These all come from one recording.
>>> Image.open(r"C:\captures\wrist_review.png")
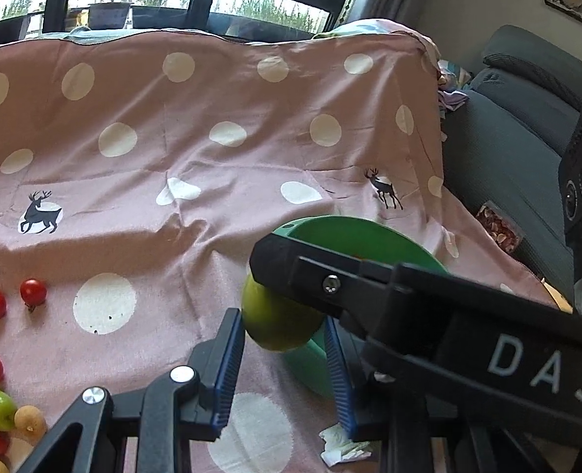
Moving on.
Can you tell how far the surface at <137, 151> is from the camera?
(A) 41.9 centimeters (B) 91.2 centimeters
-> A
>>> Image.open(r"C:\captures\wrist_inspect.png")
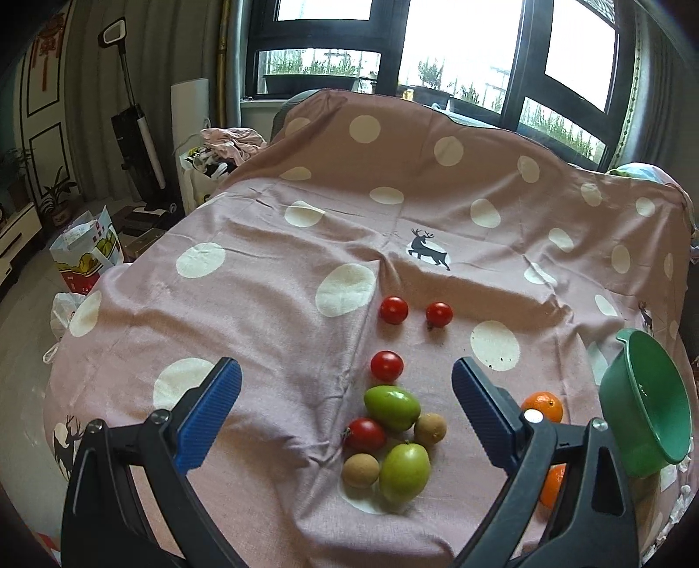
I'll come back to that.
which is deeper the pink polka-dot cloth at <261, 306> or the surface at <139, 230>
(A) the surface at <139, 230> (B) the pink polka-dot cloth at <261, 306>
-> A
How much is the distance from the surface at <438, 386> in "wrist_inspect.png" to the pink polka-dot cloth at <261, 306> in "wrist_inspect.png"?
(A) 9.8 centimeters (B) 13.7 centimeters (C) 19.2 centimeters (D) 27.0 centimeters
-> C
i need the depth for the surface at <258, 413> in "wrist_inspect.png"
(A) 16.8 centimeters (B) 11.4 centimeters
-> A
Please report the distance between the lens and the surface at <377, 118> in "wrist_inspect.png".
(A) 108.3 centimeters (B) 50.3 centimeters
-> B
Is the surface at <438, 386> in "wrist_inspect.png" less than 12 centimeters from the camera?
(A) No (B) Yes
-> A
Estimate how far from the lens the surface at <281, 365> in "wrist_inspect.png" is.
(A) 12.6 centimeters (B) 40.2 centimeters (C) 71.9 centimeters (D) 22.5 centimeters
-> D
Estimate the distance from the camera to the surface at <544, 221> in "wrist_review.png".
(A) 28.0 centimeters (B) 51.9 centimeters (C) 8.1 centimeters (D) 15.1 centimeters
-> B
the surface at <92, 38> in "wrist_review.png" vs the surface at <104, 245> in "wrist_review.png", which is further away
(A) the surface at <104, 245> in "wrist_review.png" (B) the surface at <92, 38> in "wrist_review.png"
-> B
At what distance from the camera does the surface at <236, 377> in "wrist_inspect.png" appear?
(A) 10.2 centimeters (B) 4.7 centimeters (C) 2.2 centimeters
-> A
